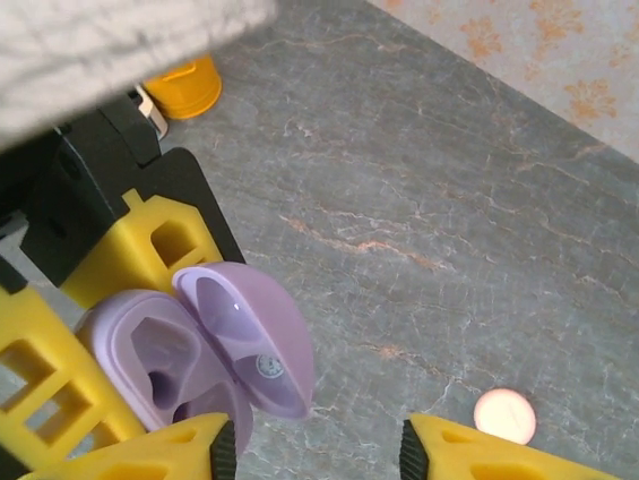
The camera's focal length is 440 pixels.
1. are my fingertips right of the lilac charging case near (221, 348)? Yes or no?
yes
2. Seen from the camera, does the pink disc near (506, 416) appear closer or farther than the lilac charging case near (221, 348)?
farther
3. quick one: does the lilac charging case near (221, 348) move right or left to get to the pink disc?
right
